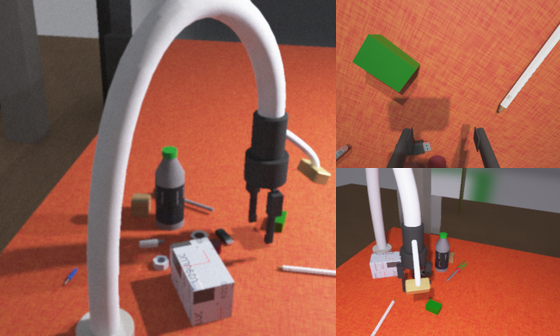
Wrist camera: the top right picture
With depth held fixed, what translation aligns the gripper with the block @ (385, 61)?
The move is 5.1 centimeters to the left and 7.2 centimeters up.

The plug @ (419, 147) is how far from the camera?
Somewhere near 16.8 centimeters.

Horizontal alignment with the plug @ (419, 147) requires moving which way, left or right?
My answer: left.

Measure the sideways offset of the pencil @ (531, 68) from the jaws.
About 9.7 centimeters to the right, I think.

